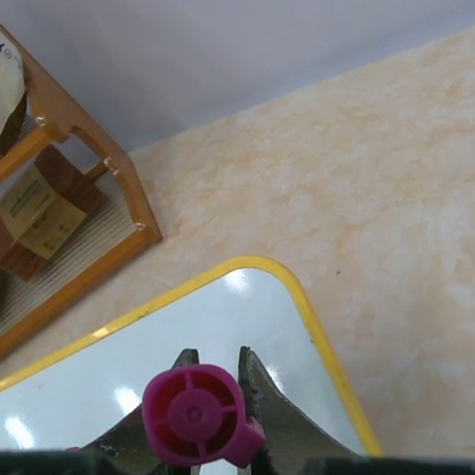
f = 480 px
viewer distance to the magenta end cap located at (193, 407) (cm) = 7.6
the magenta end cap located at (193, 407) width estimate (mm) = 16
